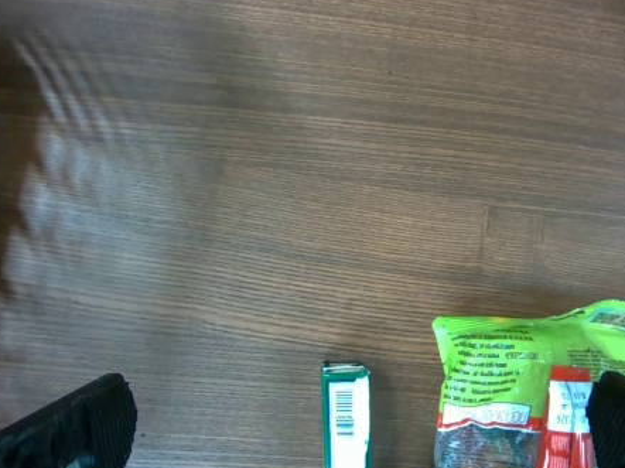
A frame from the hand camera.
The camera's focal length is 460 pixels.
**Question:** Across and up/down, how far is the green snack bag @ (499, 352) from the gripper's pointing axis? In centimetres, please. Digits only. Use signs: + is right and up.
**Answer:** (7.1, -8.8)

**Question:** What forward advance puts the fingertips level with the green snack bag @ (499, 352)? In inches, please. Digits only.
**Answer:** 4.6

